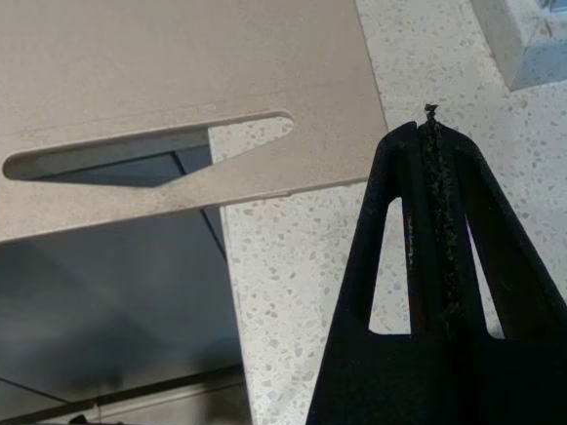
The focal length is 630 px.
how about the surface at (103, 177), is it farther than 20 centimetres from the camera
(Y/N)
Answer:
Y
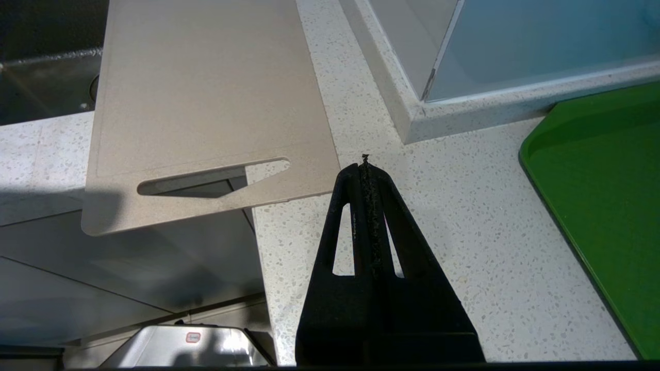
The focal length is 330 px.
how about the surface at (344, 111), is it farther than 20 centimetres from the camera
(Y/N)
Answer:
Y
